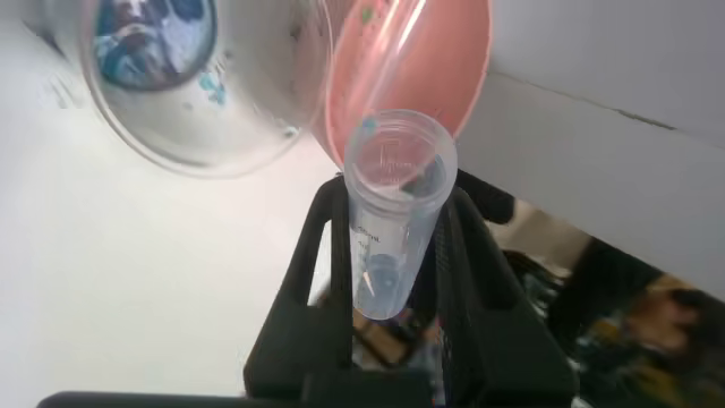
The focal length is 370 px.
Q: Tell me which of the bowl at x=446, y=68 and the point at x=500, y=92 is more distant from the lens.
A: point at x=500, y=92
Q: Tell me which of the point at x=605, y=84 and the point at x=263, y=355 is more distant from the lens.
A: point at x=605, y=84
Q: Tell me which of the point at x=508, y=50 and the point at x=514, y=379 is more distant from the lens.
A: point at x=508, y=50
